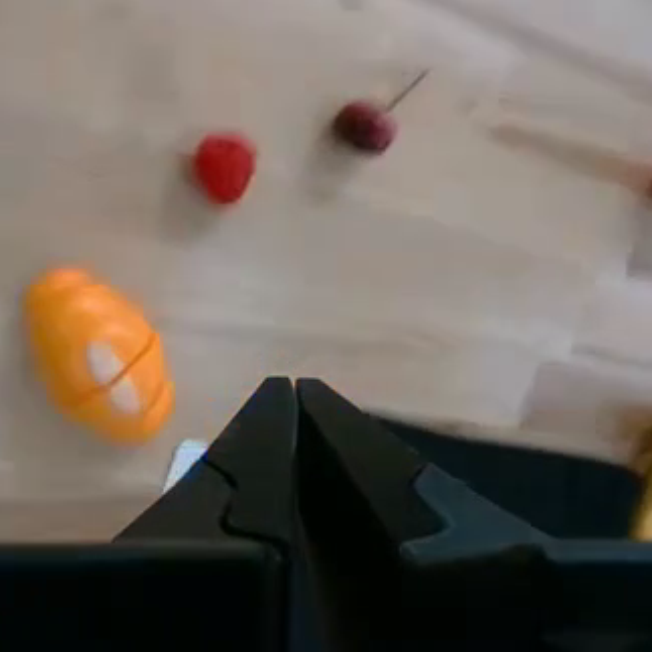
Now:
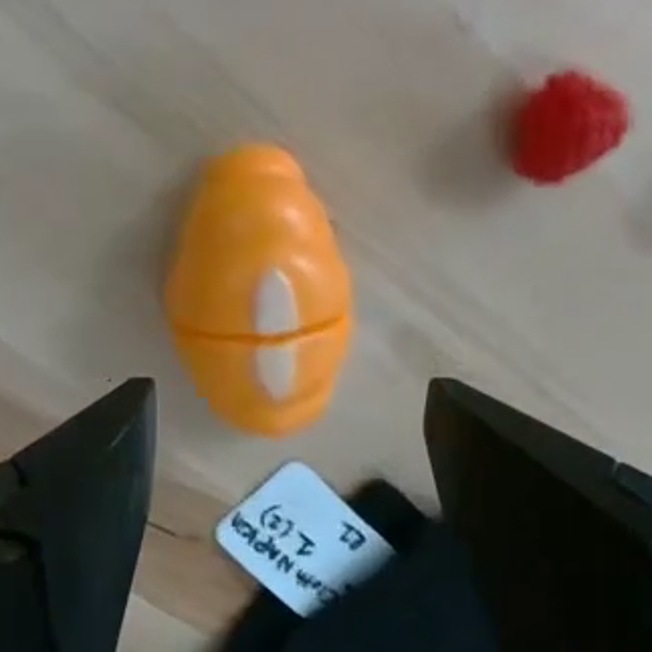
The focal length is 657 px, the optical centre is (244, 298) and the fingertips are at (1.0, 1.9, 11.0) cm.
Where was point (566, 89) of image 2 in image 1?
[208, 150]
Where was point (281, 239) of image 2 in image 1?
[89, 323]
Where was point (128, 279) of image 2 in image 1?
[14, 389]
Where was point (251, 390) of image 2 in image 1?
[119, 415]
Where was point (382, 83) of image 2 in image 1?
[105, 194]
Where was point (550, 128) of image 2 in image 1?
[211, 176]
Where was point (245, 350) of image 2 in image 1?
[104, 396]
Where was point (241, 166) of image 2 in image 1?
[44, 291]
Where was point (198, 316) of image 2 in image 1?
[68, 391]
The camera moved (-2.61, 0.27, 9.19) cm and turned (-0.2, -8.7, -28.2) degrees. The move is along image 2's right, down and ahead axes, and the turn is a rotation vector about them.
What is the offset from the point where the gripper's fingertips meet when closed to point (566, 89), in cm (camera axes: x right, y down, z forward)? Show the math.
In image 1: (208, 150)
Lens distortion: small
With the camera's turn undone = (208, 150) rotated by (0.2, 8.7, 28.2) degrees = (380, 171)
Parallax in x = 380 - 566 = -186 px
Pixels from centre = 380 - 244 = 136 px
Depth = (focal length × move right - pixels from centre × move ahead) / parallax = (657 × (-2.61) - 136 × 9.19) / (-186) = (-1714.77 - 1249.84) / (-186) = -2964.61 / (-186) = 15.9 cm
Right of the camera = (x - centre x) × depth / focal length = (566 - 244) × 15.9 / 657 = 7.8 cm
Down from the camera = (y - centre y) × depth / focal length = (89 - 298) × 15.9 / 657 = -5.1 cm
Offset = (right, down, depth) - fingertips = (7.8, -5.1, 15.9) - (1.0, 1.9, 11.0) = (6.8, -7.0, 4.9) cm
Between the fingers? no
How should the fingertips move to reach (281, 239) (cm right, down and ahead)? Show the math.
In image 1: (89, 323)
Lens distortion: small
With the camera's turn undone = (89, 323) rotated by (0.2, 8.7, 28.2) degrees = (195, 270)
Parallax in x = 195 - 281 = -86 px
Pixels from centre = 195 - 244 = -49 px
Depth = (focal length × move right - pixels from centre × move ahead) / parallax = (657 × (-2.61) - (-49) × 9.19) / (-86) = (-1714.77 - (-450.31)) / (-86) = -1264.46 / (-86) = 14.7 cm
Right of the camera = (x - centre x) × depth / focal length = (281 - 244) × 14.7 / 657 = 0.8 cm
Down from the camera = (y - centre y) × depth / focal length = (239 - 298) × 14.7 / 657 = -1.3 cm
Offset = (right, down, depth) - fingertips = (0.8, -1.3, 14.7) - (1.0, 1.9, 11.0) = (-0.2, -3.2, 3.7) cm
Between the fingers? no
